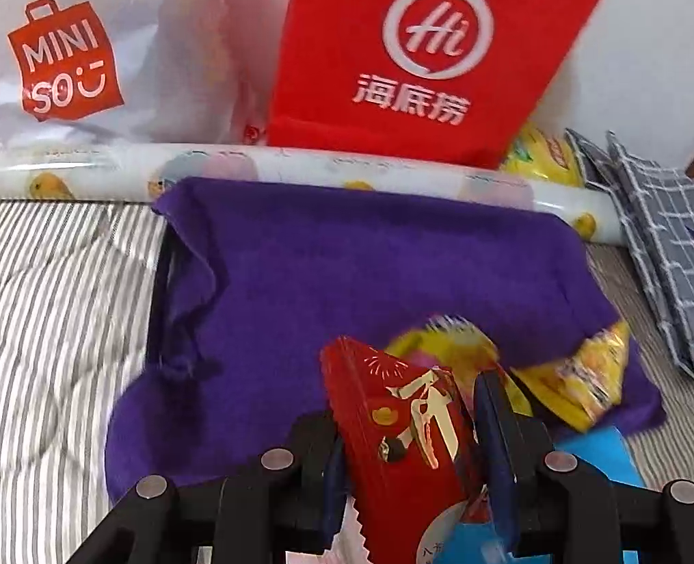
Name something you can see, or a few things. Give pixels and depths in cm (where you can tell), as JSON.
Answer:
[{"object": "patterned roll", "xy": [288, 168], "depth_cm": 29.8}, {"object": "purple towel", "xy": [343, 280], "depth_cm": 29.5}, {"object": "red paper bag", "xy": [432, 14], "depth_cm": 26.3}, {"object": "white plastic bag", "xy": [70, 0]}, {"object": "red snack packet", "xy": [405, 445], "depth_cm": 8.4}]

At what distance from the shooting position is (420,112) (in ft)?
1.09

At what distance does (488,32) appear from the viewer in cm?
27.2

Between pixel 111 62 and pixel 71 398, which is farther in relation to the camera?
pixel 111 62

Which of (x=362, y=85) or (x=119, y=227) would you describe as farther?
(x=362, y=85)

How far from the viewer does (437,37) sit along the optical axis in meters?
0.28

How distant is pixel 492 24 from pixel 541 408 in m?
0.29

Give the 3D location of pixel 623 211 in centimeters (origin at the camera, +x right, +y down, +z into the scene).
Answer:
(30.3, -7.8, 39.0)

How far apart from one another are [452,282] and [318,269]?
104 mm

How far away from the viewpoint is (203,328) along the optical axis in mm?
245

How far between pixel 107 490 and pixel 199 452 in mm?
55

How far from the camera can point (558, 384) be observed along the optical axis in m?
0.24

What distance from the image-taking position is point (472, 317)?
11.85 inches

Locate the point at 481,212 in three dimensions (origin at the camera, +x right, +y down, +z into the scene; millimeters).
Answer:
(113, -59, 340)

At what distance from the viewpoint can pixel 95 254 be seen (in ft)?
0.86

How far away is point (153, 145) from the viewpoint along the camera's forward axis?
27.8 cm

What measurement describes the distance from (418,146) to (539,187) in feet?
0.41

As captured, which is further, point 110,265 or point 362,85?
point 362,85
